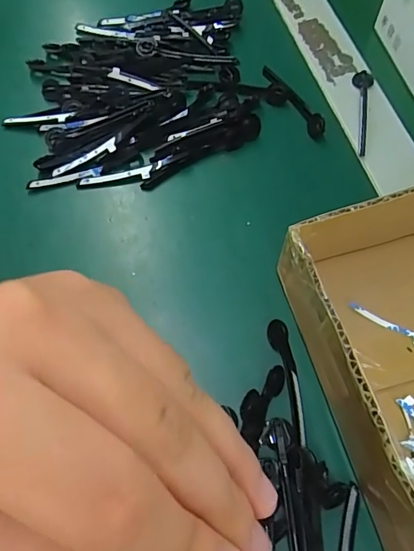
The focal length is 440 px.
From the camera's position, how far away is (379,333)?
9.13 inches

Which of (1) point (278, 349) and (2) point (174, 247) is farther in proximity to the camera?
(2) point (174, 247)

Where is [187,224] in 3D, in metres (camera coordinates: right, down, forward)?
(-0.012, -0.031, 0.267)

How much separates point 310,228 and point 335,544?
0.146 metres

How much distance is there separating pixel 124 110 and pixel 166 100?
0.096ft

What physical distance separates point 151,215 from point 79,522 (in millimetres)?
206

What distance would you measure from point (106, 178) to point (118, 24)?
0.134 meters

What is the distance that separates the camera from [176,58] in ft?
1.019

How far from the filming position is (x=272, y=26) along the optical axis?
1.098 ft

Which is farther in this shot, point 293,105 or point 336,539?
point 293,105

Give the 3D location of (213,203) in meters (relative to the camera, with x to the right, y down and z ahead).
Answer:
(0.004, -0.045, 0.271)

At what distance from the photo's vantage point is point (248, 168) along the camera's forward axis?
0.930 ft

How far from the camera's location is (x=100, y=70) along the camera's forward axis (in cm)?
30.3

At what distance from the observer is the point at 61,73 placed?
31.1cm

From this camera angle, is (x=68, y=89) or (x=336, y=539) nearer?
(x=336, y=539)

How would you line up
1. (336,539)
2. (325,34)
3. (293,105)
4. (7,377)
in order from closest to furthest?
(7,377) < (336,539) < (293,105) < (325,34)

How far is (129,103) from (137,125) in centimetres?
1.9

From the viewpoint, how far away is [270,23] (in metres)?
0.336

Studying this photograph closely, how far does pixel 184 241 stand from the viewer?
10.42 inches

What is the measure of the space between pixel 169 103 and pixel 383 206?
16.2 cm

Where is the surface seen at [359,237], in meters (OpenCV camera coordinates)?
(0.083, -0.020, 0.239)

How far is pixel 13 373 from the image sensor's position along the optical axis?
88 millimetres

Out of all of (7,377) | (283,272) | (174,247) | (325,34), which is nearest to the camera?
(7,377)
